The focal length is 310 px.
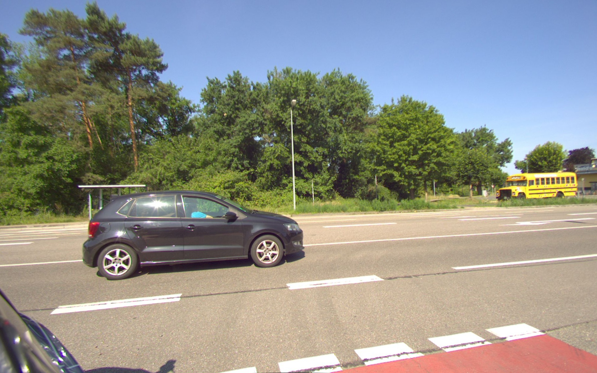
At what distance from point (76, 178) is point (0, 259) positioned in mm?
24011

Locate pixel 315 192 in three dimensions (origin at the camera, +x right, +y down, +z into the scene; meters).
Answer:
(2.21, 0.72, 31.55)

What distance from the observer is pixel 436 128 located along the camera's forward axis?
82.3 feet

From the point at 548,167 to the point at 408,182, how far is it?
20.7 m

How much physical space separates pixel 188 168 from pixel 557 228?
2393cm

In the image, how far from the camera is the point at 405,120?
26082 millimetres

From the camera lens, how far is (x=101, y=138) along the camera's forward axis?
3519cm

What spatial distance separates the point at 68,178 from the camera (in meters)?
27.3

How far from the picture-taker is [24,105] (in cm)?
2249

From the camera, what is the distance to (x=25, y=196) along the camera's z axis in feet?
73.0

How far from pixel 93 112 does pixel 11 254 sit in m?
19.6

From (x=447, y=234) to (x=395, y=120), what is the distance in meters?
19.9

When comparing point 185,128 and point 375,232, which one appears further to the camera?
point 185,128

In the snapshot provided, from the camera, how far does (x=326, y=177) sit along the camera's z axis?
31891mm

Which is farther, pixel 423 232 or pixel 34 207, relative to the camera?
pixel 34 207

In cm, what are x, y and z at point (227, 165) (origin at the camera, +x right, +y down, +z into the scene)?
(-639, -185, 2998)

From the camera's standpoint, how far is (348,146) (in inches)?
1271

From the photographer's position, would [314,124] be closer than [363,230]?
No

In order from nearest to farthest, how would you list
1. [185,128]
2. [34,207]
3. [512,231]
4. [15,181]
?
[512,231], [15,181], [34,207], [185,128]

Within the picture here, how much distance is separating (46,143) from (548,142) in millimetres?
47874

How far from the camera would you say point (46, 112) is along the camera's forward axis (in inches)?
868

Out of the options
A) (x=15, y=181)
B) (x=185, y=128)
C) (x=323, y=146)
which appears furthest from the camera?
(x=185, y=128)

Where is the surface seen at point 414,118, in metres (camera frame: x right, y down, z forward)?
(9.96, -5.36, 25.70)
